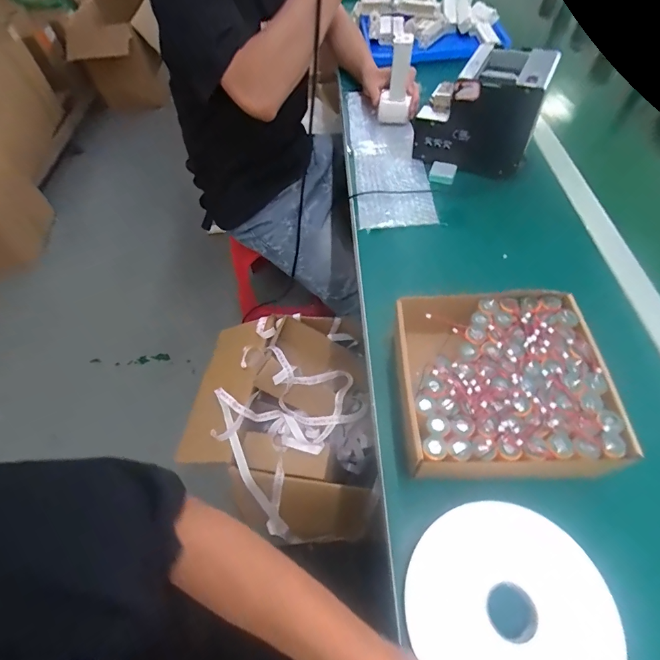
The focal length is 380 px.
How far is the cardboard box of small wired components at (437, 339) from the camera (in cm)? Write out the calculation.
Edge pixels: (399, 395), (620, 395)
Physical size ≈ 23.3 cm
Size in pixels = 620 - 399 = 221 px
Depth = focal length × physical size / size in pixels = 380 × 23.3 / 221 = 40.1 cm
